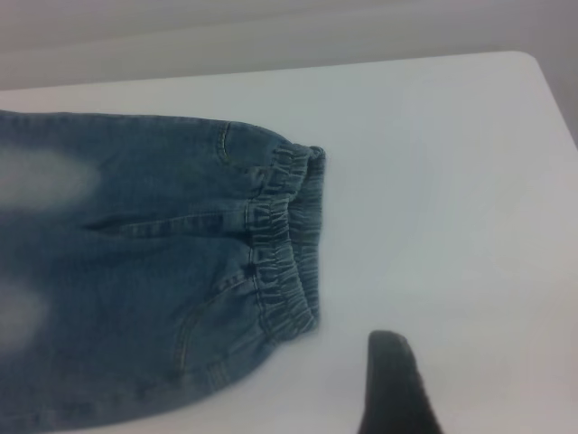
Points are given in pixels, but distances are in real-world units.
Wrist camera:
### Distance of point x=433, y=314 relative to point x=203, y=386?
20.1 cm

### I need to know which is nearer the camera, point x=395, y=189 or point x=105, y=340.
point x=105, y=340

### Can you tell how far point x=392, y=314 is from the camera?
47.3 cm

